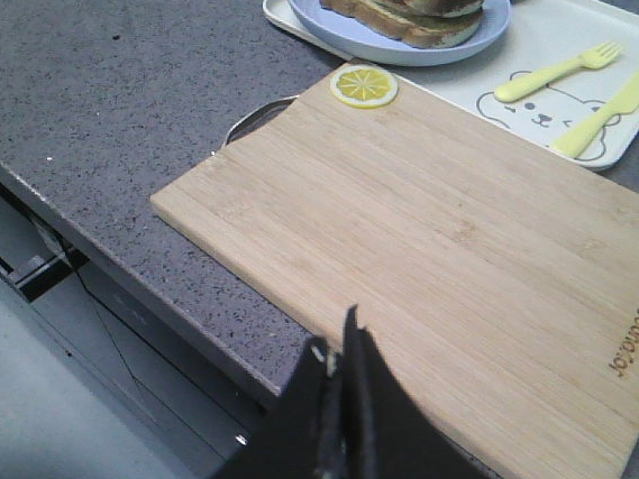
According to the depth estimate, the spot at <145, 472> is 1067 millimeters from the camera.
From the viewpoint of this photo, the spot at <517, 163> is 422 millimeters away.
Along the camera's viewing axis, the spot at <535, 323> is 334 millimeters out.
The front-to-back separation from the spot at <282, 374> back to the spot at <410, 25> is 184 millimeters.
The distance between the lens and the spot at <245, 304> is 355 millimeters.
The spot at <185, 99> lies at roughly 483 millimeters from the camera.
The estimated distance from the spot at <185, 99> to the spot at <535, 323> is 336 millimeters.
